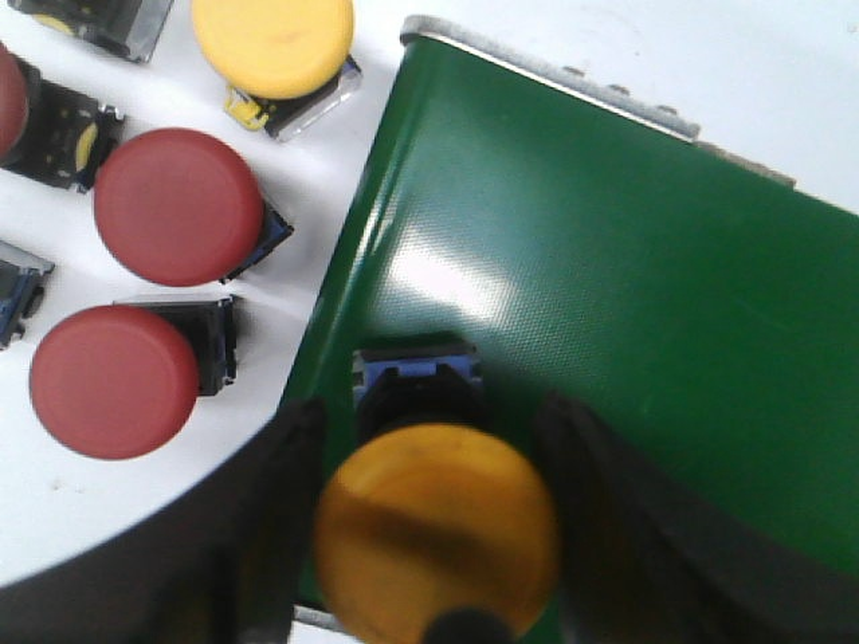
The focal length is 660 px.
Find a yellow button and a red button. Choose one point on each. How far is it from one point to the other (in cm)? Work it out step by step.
Yellow button: pixel (275, 47), depth ≈ 15.7 cm
Red button: pixel (114, 379), depth ≈ 15.8 cm
Difference across the image ≈ 8.8 cm
Depth difference = 15.8 − 15.7 = 0.1 cm
Total distance = √(difference across the image² + depth difference²) = √(8.8² + 0.1²) = 8.8 cm
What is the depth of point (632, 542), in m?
0.08
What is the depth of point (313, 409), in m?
0.12
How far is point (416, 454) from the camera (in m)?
0.10
